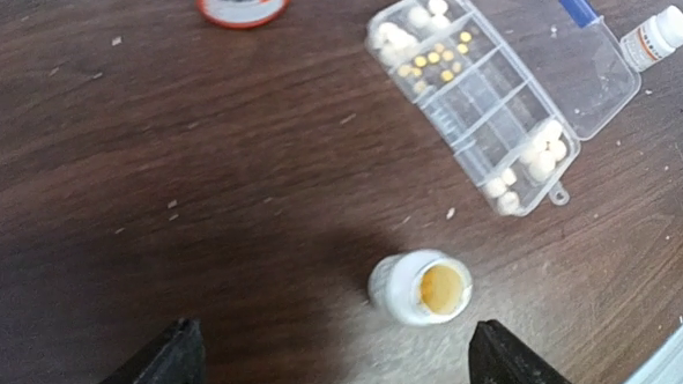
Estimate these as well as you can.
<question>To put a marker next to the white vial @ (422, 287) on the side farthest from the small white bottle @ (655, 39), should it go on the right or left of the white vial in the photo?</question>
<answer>left</answer>
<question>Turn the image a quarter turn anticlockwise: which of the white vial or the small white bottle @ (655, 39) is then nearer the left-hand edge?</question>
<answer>the small white bottle</answer>
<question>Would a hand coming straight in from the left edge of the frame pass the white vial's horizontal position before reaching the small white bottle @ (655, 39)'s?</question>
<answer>yes</answer>
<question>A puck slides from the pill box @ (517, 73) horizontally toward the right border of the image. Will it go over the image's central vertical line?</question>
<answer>no</answer>
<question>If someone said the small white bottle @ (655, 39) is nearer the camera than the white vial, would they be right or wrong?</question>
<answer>wrong</answer>
